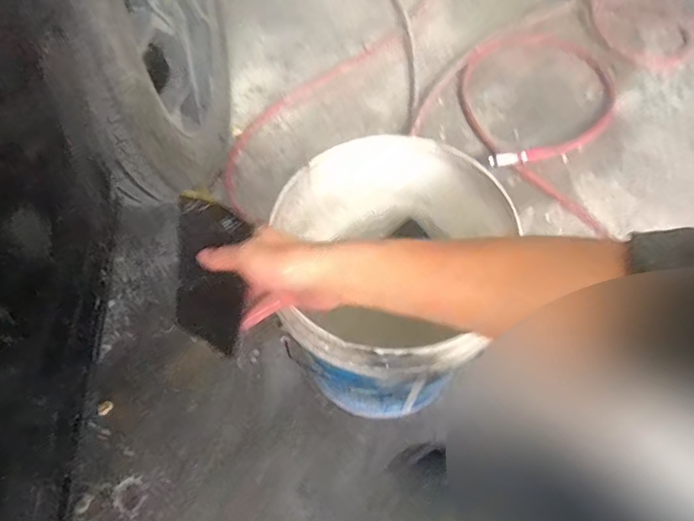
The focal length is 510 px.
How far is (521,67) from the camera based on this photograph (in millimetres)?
1220

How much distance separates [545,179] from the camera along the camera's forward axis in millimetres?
1095

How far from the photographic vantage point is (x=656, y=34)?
1280 mm

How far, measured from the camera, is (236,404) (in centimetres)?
85.2

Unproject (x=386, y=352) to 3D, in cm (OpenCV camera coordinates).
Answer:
(4.1, 10.0, 53.9)

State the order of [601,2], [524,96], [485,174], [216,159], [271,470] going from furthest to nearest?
1. [601,2]
2. [524,96]
3. [216,159]
4. [271,470]
5. [485,174]

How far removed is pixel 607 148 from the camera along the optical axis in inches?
43.38

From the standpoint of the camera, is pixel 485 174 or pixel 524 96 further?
pixel 524 96

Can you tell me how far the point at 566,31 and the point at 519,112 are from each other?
32.1cm

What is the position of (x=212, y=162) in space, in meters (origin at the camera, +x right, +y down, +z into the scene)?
(-0.269, -0.191, 1.014)

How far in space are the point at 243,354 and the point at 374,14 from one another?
3.152 ft

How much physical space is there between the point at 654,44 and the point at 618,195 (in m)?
0.453

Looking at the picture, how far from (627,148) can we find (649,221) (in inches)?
6.58

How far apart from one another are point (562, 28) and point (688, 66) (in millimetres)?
306

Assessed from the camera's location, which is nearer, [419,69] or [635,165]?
[635,165]

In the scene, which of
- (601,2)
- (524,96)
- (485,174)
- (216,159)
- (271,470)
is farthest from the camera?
(601,2)

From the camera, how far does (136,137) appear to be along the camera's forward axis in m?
0.709

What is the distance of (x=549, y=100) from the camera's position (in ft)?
3.913

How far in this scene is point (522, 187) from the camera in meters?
1.108

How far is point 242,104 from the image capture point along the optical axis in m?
1.219

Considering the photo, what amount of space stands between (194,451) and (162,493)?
0.266ft

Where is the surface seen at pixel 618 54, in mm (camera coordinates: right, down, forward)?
(631, -478, 1281)

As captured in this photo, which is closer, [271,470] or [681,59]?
[271,470]
